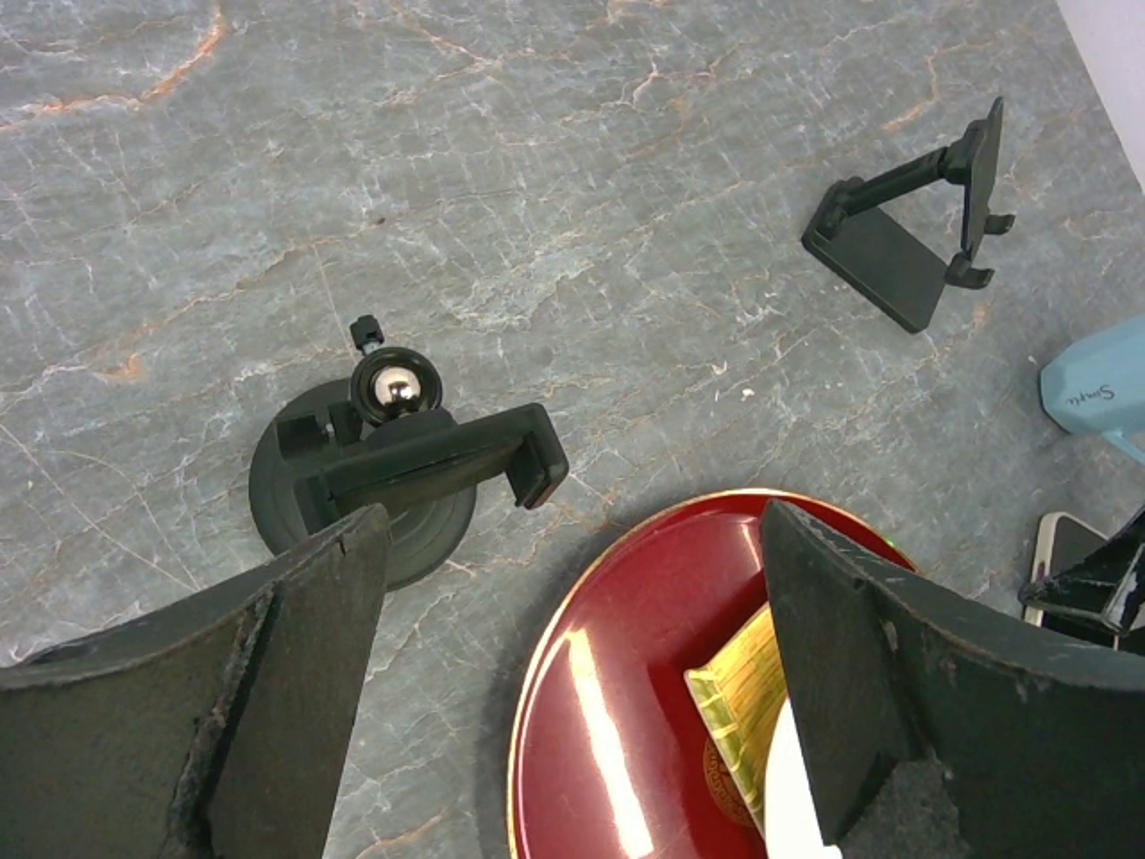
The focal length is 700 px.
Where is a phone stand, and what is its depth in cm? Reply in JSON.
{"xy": [852, 237], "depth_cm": 51.0}
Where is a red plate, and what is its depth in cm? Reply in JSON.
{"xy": [618, 777], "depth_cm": 36.5}
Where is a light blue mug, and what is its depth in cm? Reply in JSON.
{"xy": [1095, 383], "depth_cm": 49.0}
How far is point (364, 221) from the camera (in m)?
0.401
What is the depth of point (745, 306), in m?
0.472
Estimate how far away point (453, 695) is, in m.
0.355
